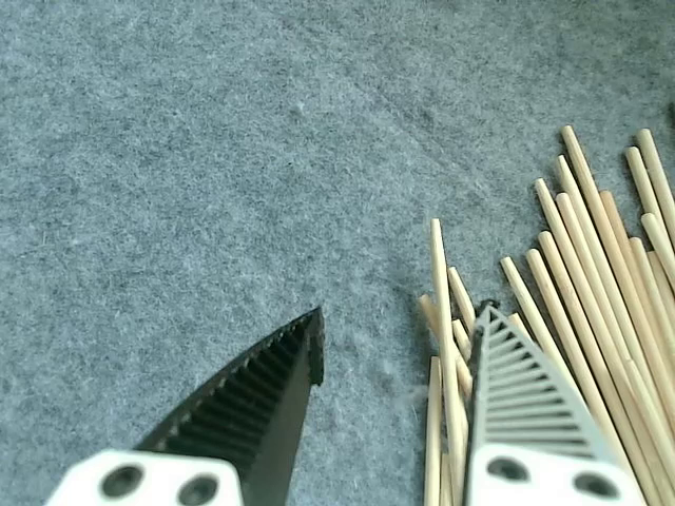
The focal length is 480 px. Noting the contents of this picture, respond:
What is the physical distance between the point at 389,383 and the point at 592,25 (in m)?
0.206

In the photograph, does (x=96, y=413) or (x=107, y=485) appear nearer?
(x=107, y=485)

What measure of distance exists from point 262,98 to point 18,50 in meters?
0.112

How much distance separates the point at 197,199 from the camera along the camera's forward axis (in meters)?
0.205

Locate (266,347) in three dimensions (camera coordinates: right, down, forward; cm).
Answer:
(-1.7, 2.2, 11.5)

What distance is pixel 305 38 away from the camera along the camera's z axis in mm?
228

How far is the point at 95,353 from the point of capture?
7.39 inches

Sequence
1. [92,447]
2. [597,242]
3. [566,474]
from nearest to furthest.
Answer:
1. [566,474]
2. [92,447]
3. [597,242]

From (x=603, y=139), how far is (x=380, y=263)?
0.124m

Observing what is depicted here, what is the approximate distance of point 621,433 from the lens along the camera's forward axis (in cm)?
19.2

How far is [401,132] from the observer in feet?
0.721

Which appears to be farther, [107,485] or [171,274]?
[171,274]

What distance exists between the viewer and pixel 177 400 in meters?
0.187

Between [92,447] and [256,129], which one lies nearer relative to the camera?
[92,447]

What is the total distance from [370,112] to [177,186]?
9.3 centimetres

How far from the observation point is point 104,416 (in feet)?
0.600

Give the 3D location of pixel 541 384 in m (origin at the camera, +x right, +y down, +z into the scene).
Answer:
(0.041, 0.026, 0.096)

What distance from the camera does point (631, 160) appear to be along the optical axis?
22.2 cm

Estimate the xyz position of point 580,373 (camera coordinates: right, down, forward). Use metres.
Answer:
(0.100, 0.049, 0.196)

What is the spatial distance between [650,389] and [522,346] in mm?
127

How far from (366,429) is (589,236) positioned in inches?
5.00

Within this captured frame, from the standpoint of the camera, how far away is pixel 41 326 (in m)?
0.188

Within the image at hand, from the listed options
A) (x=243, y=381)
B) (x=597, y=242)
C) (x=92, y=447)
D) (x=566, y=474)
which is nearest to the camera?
(x=566, y=474)
